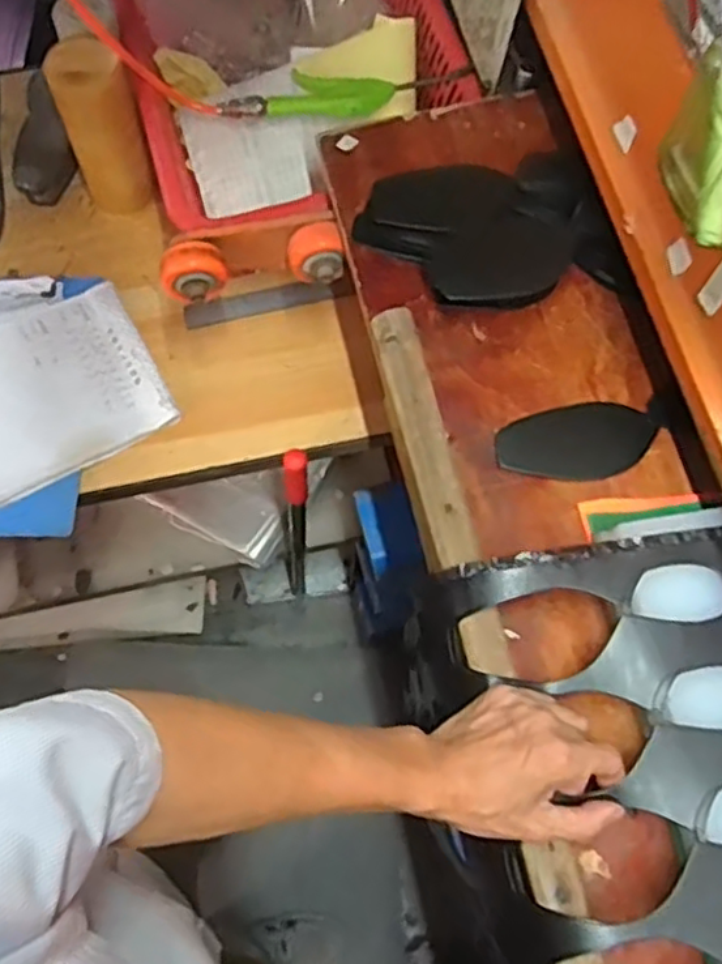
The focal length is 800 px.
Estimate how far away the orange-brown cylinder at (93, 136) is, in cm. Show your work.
Opposite edges: (70, 38), (136, 212)
Actual span ≈ 20.8 cm
Apparent span = sqrt((136 - 70)^2 + (212 - 38)^2) = 186 px
Distance = focal length * actual span / apparent span = 800 * 20.8 / 186 = 89.5 cm
